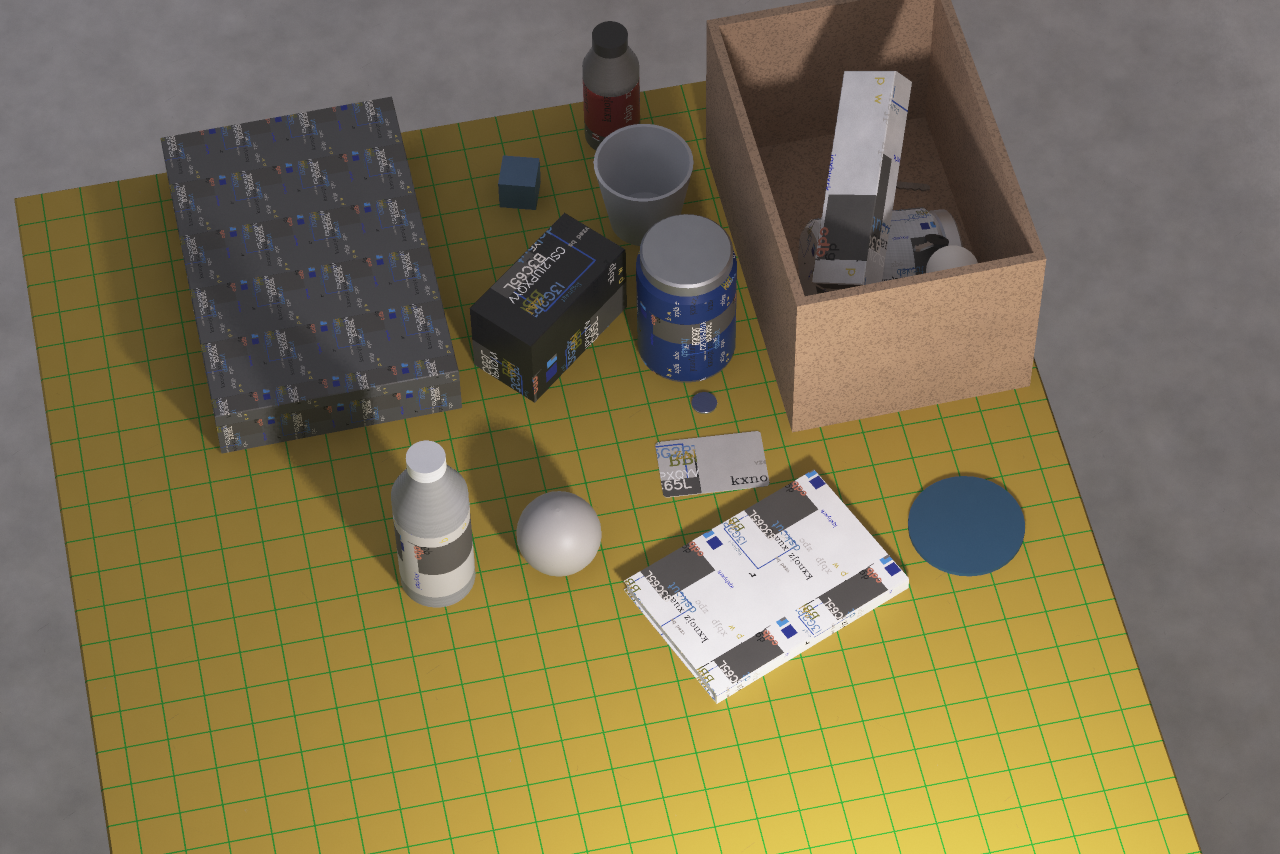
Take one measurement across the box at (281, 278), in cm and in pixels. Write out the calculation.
Real size: about 19.7 cm
Endpoints: (191, 296), (428, 250)
Size in the image = sqrt((428 - 191)^2 + (296 - 250)^2) = 241 px
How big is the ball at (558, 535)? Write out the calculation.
Real size: about 6.6 cm
Endpoints: (558, 491), (558, 576)
Size in the image = 576 - 491 = 85 px
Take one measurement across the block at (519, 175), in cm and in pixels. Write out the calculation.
Real size: about 4.3 cm
Endpoints: (517, 208), (521, 157)
Size in the image = sqrt((521 - 517)^2 + (208 - 157)^2) = 51 px
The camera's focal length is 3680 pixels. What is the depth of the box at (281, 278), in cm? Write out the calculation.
Distance = focal length * real size / size in the image = 3680 * 19.7 / 241 = 300.8 cm
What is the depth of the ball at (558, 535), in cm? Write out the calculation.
Distance = focal length * real size / size in the image = 3680 * 6.6 / 85 = 285.7 cm
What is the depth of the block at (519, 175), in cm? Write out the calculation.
Distance = focal length * real size / size in the image = 3680 * 4.3 / 51 = 310.3 cm
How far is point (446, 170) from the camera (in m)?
3.142
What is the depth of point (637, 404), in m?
3.000
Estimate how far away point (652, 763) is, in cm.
280.8
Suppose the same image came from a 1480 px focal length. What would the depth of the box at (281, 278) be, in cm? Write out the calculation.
Distance = focal length * real size / size in the image = 1480 * 19.7 / 241 = 121.0 cm
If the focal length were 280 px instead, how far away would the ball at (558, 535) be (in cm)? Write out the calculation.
Distance = focal length * real size / size in the image = 280 * 6.6 / 85 = 21.7 cm
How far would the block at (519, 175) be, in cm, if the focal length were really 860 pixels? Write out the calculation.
Distance = focal length * real size / size in the image = 860 * 4.3 / 51 = 72.5 cm
